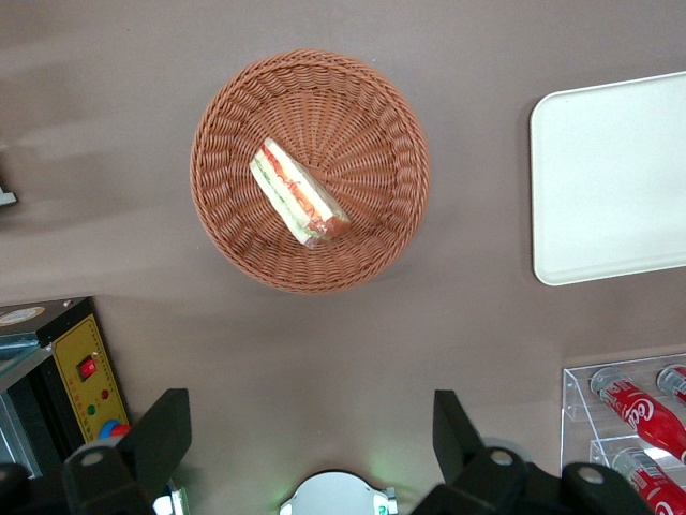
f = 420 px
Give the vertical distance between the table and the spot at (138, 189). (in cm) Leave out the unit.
0.0
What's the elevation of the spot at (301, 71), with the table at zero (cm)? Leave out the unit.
4.5
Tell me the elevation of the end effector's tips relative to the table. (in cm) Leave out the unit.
43.0
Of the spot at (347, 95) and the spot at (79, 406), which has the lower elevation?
spot at (347, 95)
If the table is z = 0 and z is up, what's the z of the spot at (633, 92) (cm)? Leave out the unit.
0.0
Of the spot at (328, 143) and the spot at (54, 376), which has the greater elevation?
spot at (54, 376)
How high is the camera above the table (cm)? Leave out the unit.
57.1
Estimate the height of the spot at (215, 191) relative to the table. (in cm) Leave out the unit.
3.5
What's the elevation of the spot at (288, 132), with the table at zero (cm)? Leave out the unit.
1.6
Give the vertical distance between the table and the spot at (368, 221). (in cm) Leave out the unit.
1.6
